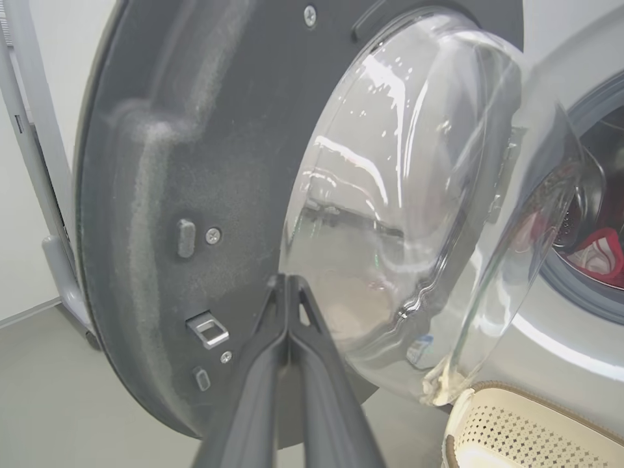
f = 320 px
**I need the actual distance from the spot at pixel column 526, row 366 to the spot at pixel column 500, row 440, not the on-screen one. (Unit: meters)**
0.137 m.

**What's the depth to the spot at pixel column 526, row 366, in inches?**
18.2 in.

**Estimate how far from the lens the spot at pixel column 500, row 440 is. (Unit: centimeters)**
49.3 cm.

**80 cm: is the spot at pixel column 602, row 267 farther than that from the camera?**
No.

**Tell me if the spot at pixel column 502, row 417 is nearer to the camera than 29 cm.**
No.

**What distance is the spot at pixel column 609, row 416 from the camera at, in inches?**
16.7 in.

